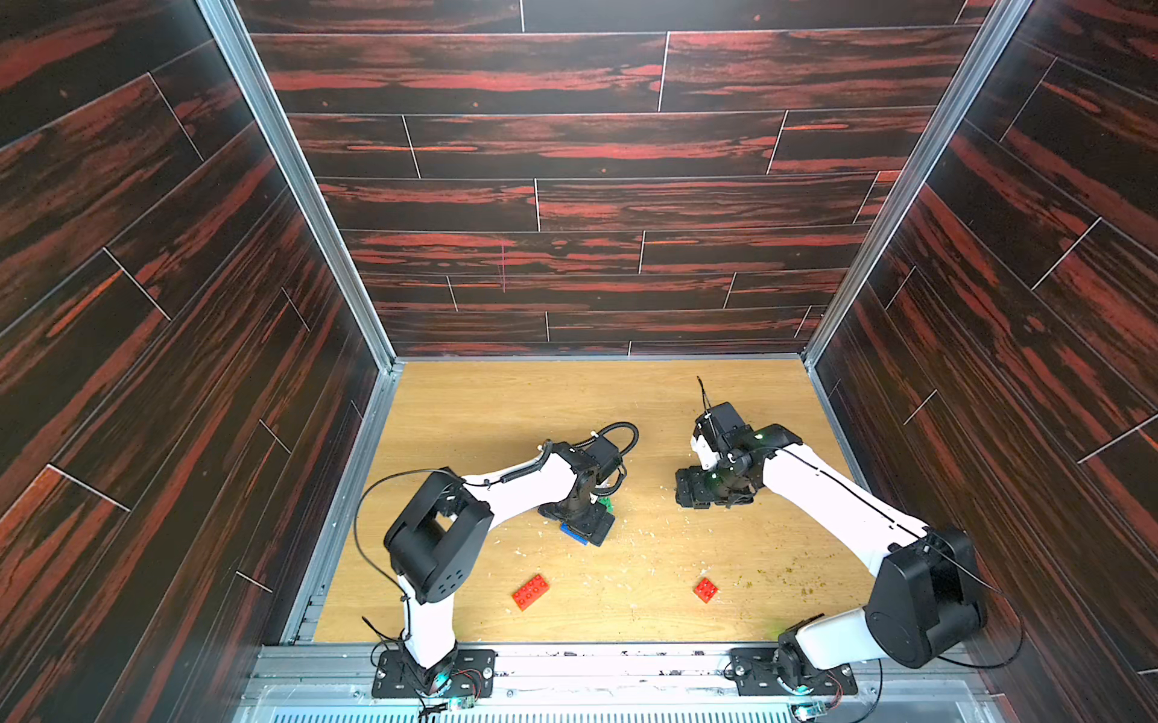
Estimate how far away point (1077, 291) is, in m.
0.585
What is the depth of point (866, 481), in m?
1.033
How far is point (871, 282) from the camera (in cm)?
101.6
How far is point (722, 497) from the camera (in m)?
0.745
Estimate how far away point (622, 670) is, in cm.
76.6
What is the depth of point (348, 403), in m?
1.088
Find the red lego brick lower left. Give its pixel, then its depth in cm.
(533, 590), 82.9 cm
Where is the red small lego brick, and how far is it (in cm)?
(706, 590), 82.6 cm
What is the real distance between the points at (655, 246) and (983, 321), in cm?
58.9
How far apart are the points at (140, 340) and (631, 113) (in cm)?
80.6
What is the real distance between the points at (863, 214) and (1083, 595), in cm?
74.5
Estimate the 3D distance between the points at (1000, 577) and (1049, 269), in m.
0.472
